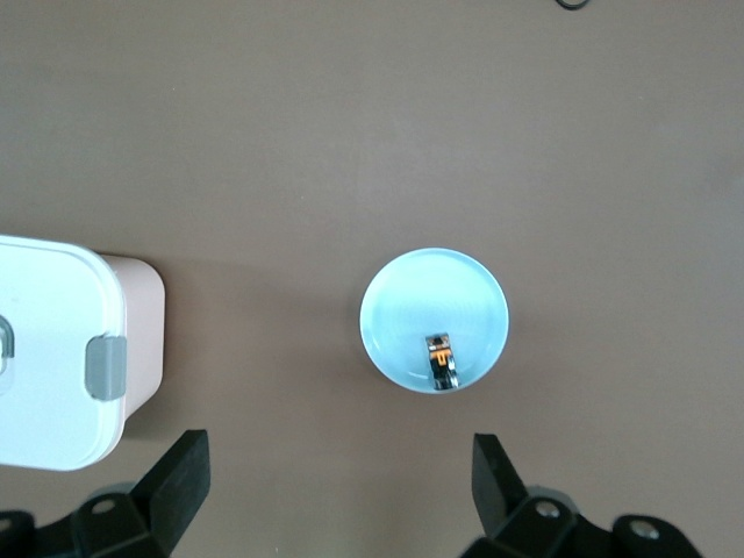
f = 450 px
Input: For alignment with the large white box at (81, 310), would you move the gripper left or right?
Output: Left, judging by the image.
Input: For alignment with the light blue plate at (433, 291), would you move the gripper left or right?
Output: Right, judging by the image.
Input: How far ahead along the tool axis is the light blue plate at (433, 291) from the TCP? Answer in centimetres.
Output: Roughly 40.9 centimetres.
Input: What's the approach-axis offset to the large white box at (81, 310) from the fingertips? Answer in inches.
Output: About 11.0 inches.
